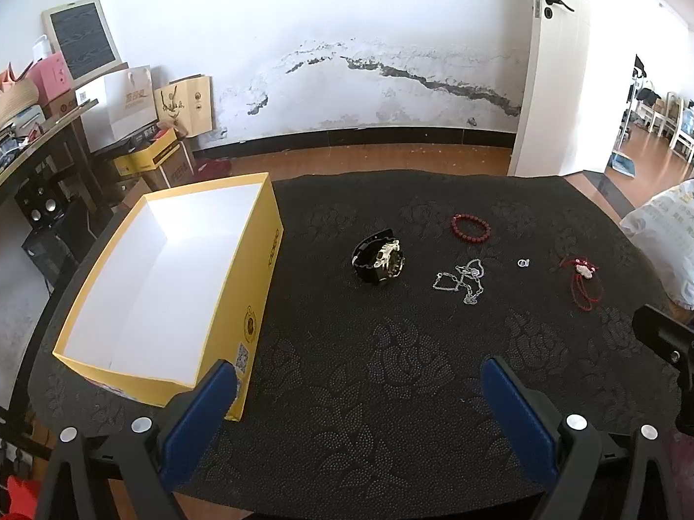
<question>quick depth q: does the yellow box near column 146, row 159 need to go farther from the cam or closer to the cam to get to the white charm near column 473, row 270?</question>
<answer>Closer.</answer>
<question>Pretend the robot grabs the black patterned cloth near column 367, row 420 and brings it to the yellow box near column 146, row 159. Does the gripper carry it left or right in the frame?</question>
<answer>Left.</answer>
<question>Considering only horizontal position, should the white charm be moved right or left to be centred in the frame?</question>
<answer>Left.</answer>
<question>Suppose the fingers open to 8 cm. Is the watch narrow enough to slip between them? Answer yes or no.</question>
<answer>Yes.</answer>
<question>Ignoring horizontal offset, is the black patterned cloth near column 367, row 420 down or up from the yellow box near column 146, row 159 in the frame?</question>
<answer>Down.</answer>
